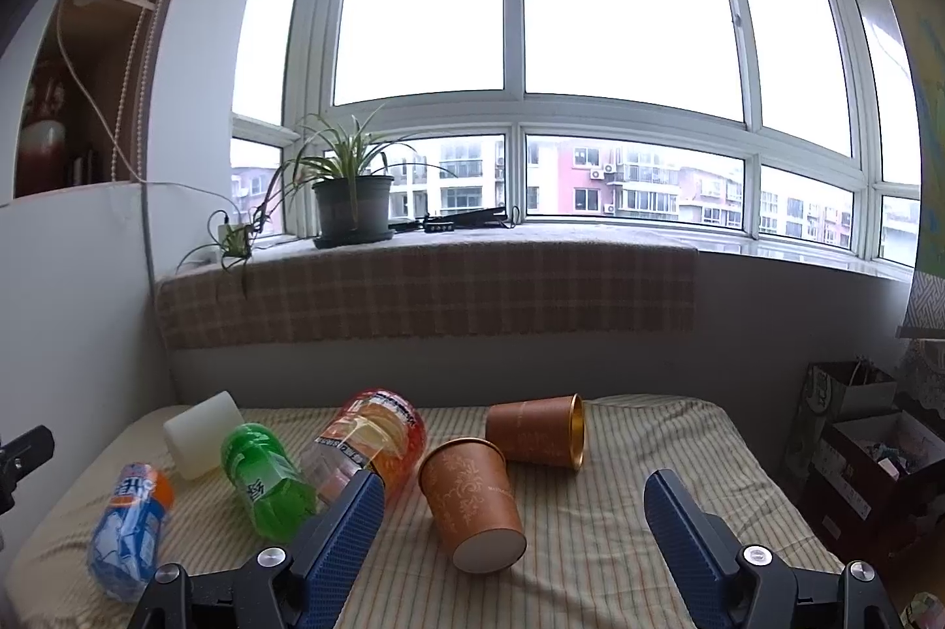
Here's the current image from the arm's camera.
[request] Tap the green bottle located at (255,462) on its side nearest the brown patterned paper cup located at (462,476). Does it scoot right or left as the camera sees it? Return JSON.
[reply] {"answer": "left"}
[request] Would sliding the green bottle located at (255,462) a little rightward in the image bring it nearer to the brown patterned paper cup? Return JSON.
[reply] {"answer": "yes"}
